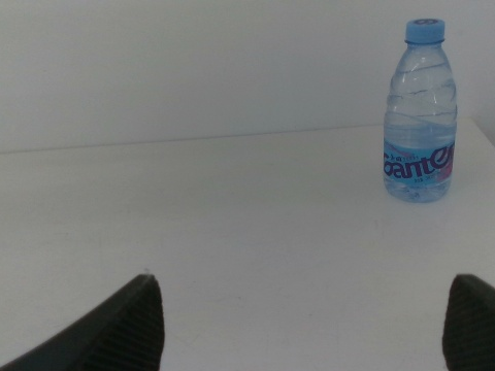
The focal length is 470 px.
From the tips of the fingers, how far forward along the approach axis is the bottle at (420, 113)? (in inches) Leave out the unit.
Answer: 12.0
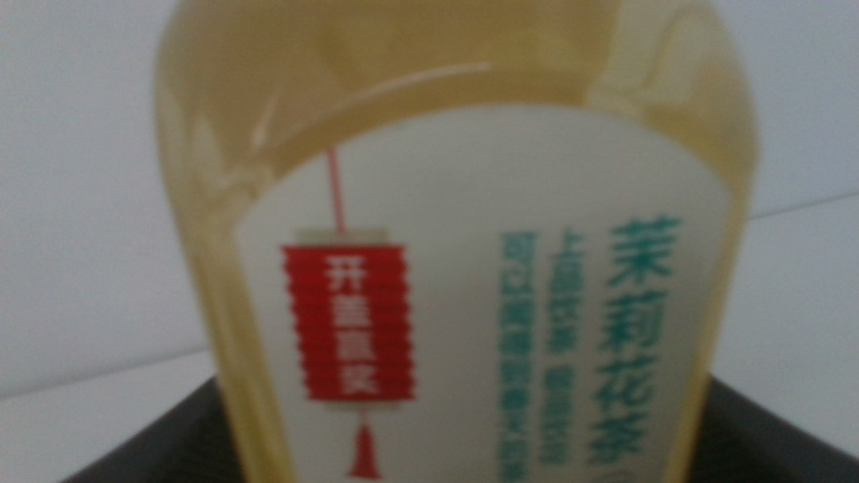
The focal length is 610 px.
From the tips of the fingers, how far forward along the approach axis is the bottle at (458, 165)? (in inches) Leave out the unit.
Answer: 4.9
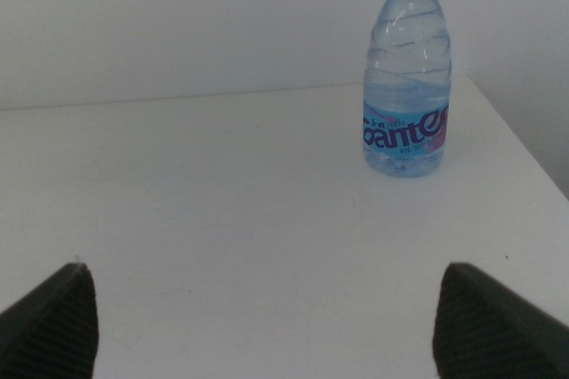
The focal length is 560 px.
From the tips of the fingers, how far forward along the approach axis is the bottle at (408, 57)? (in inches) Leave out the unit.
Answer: 12.0
